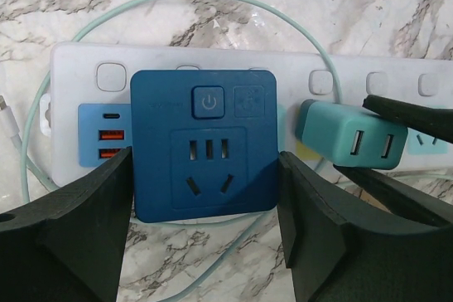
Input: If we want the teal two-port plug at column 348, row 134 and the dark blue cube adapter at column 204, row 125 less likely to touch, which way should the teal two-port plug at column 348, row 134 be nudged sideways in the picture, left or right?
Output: right
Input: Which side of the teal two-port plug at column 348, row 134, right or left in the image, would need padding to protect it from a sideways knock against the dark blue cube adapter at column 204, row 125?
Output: left
